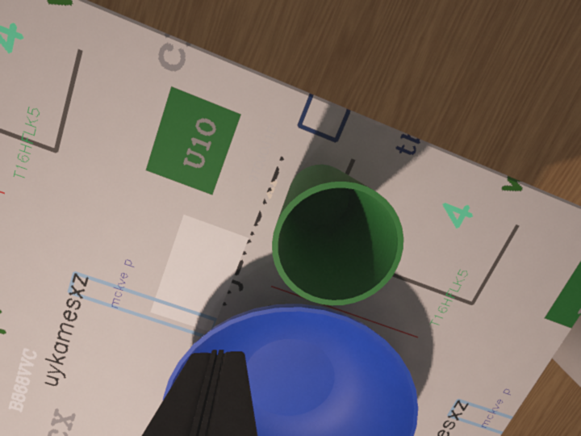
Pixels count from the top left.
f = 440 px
need distance the cup seen at (336, 237) to point (404, 14)
Report lengths in cm. Answer: 76.7 centimetres
need distance the bowl seen at (316, 373) to point (203, 7)
Report lengths in cm. Answer: 78.7 centimetres
need distance point (470, 372) to point (447, 402)
Report lengths in cm. Answer: 3.4 centimetres
need distance point (505, 44) to point (503, 279)
Report lengths in cm. Answer: 76.7 centimetres
Need depth of the bowl seen at (316, 373) from the camera. Report lengths in cm. Answer: 35.4 centimetres
